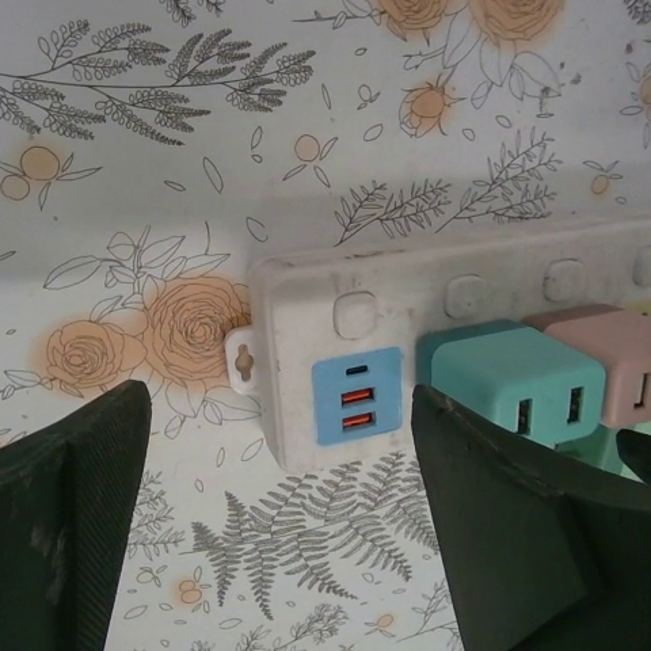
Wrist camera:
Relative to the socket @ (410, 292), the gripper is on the left.
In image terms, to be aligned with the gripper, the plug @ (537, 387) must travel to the left.
